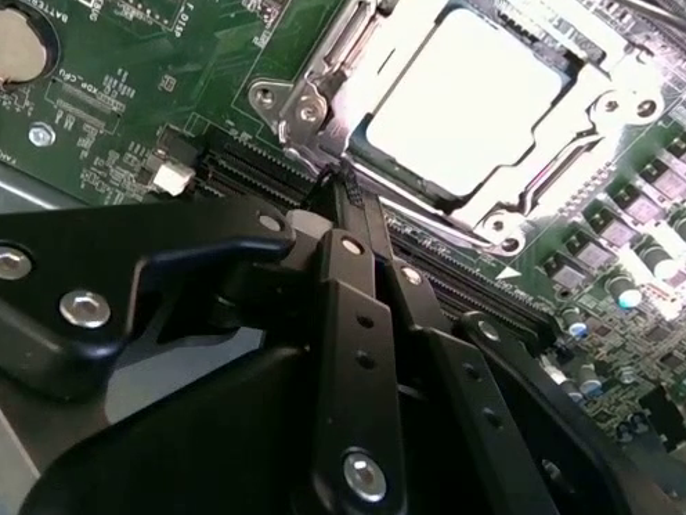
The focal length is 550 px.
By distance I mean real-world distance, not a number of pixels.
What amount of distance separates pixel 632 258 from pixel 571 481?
0.386 ft

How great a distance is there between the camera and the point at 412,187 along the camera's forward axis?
17.0 centimetres

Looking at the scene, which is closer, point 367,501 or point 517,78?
point 367,501

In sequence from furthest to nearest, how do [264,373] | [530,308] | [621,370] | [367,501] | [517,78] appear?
[621,370] > [530,308] > [517,78] > [264,373] > [367,501]

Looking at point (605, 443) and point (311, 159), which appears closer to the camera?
point (605, 443)

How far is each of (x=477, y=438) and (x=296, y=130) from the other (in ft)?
0.343

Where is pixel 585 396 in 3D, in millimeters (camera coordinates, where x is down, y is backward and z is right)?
(57, -233, 100)

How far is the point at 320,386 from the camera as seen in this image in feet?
0.250

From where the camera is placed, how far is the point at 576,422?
0.105m

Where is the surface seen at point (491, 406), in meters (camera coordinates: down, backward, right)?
(0.024, -0.091, 0.024)

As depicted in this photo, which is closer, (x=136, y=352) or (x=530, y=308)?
(x=136, y=352)

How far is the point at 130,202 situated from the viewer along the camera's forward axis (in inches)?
6.90

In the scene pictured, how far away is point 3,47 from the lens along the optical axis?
14.0 centimetres

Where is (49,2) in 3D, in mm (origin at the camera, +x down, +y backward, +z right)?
(-69, -139, -79)

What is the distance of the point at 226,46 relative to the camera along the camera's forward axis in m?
0.148

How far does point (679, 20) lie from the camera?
0.147 metres

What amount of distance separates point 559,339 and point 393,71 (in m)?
0.116

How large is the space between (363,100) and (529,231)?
7.4 cm

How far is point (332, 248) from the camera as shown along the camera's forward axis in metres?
0.117

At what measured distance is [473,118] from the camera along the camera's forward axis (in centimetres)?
15.5

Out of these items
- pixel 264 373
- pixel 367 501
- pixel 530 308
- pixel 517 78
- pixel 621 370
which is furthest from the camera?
pixel 621 370

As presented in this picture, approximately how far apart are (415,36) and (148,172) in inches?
3.53

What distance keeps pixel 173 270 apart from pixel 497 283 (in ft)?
0.439
